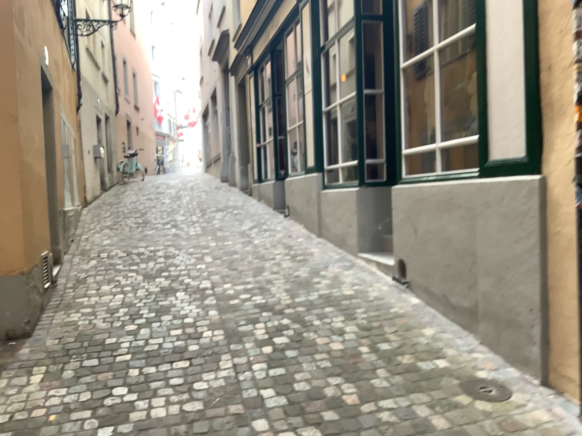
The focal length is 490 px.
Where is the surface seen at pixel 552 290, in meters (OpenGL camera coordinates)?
(1.43, -0.39, -2.63)

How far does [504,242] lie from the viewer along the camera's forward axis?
2934 millimetres

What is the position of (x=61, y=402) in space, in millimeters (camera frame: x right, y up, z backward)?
(-1194, -977, -2602)

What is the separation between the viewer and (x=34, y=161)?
388 cm

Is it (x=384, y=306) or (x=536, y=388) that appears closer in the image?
(x=536, y=388)

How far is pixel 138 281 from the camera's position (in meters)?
4.62

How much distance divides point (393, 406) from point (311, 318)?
1242 millimetres

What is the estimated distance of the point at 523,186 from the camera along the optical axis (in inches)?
108

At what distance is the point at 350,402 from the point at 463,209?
1.56 m

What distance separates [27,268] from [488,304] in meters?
3.37

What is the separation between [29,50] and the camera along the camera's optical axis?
12.3 ft

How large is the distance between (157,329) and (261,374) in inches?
40.9

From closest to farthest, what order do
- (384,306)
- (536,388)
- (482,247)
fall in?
(536,388)
(482,247)
(384,306)

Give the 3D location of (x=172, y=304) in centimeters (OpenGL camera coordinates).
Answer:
(-93, -71, -402)

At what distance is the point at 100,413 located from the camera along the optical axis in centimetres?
249

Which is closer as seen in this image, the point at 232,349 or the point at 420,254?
the point at 232,349

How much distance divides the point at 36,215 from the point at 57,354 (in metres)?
1.28

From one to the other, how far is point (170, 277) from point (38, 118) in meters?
1.84

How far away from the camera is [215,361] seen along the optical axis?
302cm

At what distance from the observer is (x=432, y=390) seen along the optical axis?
104 inches

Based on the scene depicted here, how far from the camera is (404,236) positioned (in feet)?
13.9

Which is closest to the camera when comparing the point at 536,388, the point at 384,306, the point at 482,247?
the point at 536,388

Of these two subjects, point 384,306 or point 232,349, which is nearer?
point 232,349
